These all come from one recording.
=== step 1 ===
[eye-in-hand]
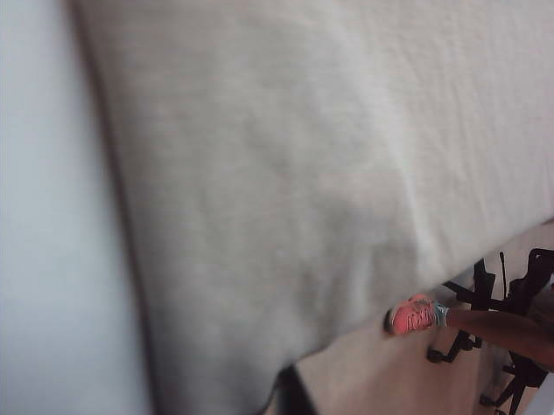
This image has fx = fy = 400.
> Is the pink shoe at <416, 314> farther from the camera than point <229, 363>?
yes
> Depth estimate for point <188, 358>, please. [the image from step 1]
around 2.9 inches
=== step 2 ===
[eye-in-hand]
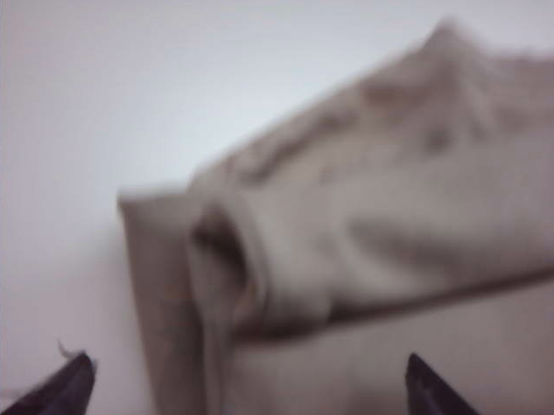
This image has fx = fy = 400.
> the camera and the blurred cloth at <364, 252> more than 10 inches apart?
no
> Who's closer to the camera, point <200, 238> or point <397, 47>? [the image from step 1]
point <200, 238>
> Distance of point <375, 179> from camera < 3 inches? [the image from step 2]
no
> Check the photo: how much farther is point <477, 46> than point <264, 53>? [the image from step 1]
around 3.1 inches
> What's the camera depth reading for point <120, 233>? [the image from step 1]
around 2.7 inches
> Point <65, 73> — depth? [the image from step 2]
around 7.3 inches
